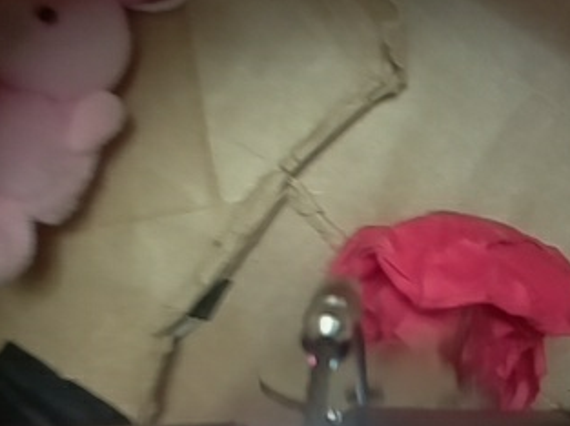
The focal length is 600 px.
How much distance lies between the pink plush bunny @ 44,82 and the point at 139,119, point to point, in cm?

2.9 cm

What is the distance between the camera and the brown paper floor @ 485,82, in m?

0.155 m

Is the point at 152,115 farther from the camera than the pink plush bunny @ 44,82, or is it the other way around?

the point at 152,115

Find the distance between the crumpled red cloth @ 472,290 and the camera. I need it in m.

0.117 m

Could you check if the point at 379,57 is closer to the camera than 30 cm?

yes

